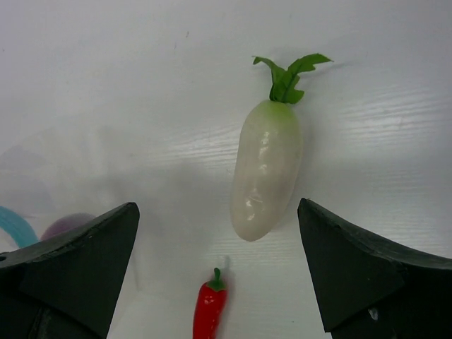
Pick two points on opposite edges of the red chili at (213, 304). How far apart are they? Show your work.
True size ≈ 2.8 cm
Edges: (197, 301), (223, 307)
Size in pixels = √((223 - 197)² + (307 - 301)²) = 27 px
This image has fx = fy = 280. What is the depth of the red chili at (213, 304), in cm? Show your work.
Distance from the camera = focal length × true size / size in pixels = 280 × 2.8 / 27 = 29.0 cm
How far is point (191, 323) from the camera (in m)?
0.339
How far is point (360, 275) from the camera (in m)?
0.081
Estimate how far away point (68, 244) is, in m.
0.089
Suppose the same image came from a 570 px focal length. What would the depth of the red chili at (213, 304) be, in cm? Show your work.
Distance from the camera = focal length × true size / size in pixels = 570 × 2.8 / 27 = 59.1 cm
